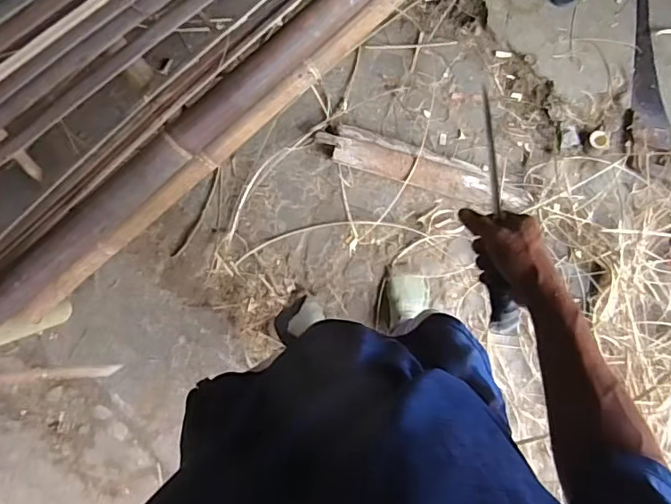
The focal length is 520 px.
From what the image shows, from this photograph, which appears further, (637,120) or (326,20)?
(637,120)

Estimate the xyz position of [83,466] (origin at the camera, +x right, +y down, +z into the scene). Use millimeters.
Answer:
(-577, 498, 1359)

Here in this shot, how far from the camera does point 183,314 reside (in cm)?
132.2

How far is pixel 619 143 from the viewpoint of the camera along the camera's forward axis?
118.7 centimetres

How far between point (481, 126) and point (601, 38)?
356 mm

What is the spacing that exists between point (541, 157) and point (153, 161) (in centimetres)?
87.1

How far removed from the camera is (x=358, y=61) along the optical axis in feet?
4.109

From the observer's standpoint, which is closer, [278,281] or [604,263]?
[604,263]

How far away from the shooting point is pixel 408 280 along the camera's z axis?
1244mm

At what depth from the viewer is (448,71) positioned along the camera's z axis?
1.230m

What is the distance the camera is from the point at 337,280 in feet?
4.239

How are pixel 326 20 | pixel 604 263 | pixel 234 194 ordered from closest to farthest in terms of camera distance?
pixel 326 20 < pixel 604 263 < pixel 234 194

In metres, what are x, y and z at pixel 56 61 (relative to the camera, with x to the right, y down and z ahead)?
(-0.444, -0.312, 0.908)

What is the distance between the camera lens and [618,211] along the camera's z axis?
3.845ft

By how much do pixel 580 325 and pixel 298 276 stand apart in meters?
0.907

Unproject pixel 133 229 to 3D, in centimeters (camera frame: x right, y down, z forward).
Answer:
(-40.8, -5.1, 116.1)

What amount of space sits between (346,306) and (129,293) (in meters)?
0.510

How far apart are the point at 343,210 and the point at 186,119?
434 mm

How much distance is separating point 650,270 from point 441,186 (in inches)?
21.27

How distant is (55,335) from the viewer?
52.98 inches

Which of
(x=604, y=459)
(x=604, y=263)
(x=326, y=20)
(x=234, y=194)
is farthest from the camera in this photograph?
(x=234, y=194)

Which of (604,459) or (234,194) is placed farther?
(234,194)

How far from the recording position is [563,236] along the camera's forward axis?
1.214 metres
